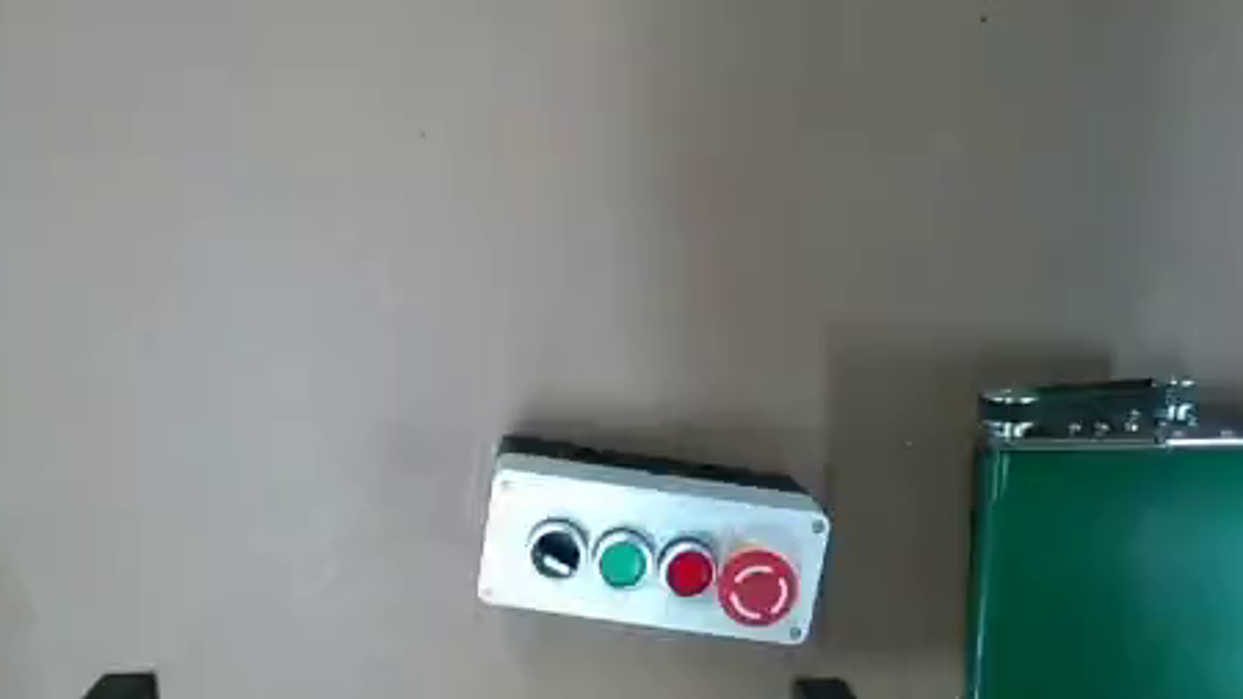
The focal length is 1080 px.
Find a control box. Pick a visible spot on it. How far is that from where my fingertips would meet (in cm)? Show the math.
Where the fingertips would meet: pixel (483, 694), depth: about 15.6 cm
Control box: pixel (705, 551), depth: about 52.9 cm
Forward = object depth - fingertip depth = 52.9 - 15.6 = 37.3 cm
Right of the fingertips: about 9.0 cm
Down from the fingertips: about 5.0 cm
Distance = sqrt(forward^2 + right^2 + down^2) = sqrt(37.3^2 + 9.0^2 + 5.0^2) = 38.7 cm
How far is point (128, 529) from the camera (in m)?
0.60
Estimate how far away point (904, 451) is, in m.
0.60
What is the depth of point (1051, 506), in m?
0.54
